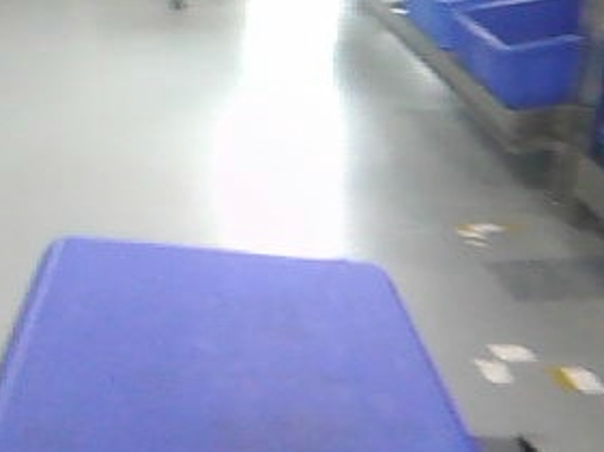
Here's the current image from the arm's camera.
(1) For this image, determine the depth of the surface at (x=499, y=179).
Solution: Roughly 2.73 m
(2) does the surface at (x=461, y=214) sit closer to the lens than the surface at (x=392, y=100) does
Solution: Yes
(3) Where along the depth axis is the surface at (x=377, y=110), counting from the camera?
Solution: Roughly 3.14 m
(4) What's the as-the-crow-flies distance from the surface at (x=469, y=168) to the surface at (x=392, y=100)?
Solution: Roughly 0.51 m
